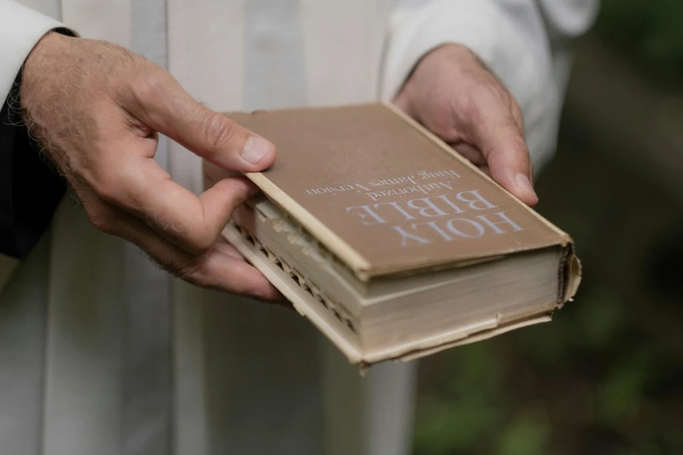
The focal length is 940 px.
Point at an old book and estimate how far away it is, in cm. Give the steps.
Location: (392, 234)
Edges: (207, 164), (560, 305)
Span in pixels = sqrt((560 - 207)**2 + (305 - 164)**2) = 380 px
Real span ~ 19.5 cm
Distance = focal length * real span / span in pixels = 940 * 19.5 / 380 = 48.2 cm
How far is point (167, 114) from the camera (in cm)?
48.2
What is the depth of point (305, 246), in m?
0.475
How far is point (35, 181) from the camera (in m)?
0.542
